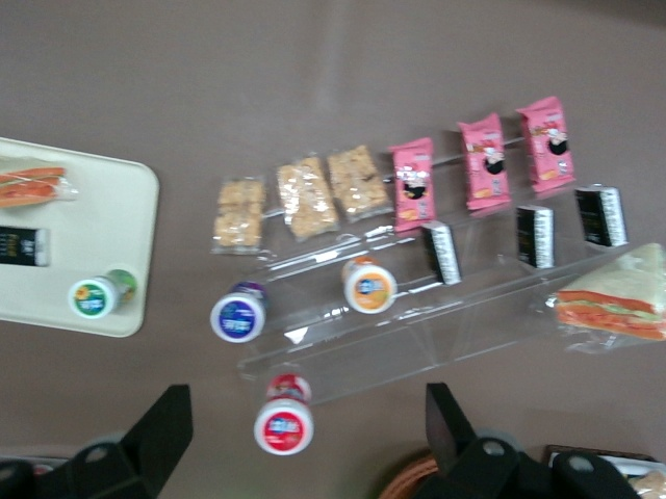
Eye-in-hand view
- What's the camera depth reading for the red-bodied bottle near (283, 421) (inches)? Format: JSON
- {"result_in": 15.9}
- Work out how far the spot at pixel (211, 179) is from the camera's viewpoint. Use inches. Format: JSON
- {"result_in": 23.4}
- Looking at this photo, what's the depth of the spot at pixel (314, 272) (inches)? Format: JSON
- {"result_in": 24.4}
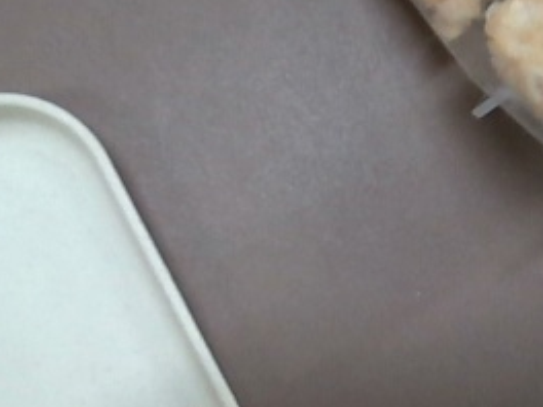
- What's the camera depth reading for the spot at pixel (513, 280) (inches)? Format: JSON
- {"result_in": 9.1}
- Work out how far the spot at pixel (513, 151) is from the camera's viewpoint. Use inches. Format: JSON
- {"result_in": 9.2}
- Looking at this photo, what's the depth of the spot at pixel (282, 87) (inches)? Format: JSON
- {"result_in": 9.4}
